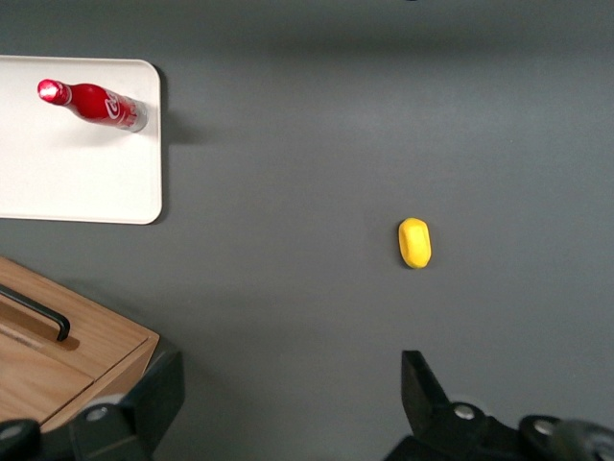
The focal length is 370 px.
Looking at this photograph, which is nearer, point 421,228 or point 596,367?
point 421,228

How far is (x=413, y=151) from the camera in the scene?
23.73 inches

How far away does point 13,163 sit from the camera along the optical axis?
0.630m

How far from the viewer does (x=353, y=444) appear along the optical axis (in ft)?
2.225

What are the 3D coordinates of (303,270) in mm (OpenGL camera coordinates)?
(-14, -68, -637)

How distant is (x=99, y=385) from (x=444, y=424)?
21.24 inches

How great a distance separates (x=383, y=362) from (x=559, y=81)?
0.546 m

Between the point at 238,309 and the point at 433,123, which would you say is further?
the point at 238,309

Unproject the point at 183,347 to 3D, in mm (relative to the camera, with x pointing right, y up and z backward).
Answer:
(-231, -210, -665)

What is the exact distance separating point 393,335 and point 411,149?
320 millimetres

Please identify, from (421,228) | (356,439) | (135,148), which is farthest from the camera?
(356,439)

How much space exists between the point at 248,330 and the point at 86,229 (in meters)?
0.335

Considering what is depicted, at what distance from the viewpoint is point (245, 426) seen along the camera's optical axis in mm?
682

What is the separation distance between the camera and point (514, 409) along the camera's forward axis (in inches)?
25.88

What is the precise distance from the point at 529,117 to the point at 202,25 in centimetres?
54.4

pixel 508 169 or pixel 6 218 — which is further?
pixel 6 218

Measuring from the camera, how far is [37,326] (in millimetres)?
532

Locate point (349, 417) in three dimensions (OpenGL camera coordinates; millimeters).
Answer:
(69, -340, -671)

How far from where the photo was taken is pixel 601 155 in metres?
0.593

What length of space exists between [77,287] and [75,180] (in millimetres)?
191

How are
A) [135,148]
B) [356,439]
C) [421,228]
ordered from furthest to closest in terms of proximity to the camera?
[356,439], [135,148], [421,228]

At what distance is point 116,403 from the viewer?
0.341ft

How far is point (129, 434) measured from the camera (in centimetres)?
8.3
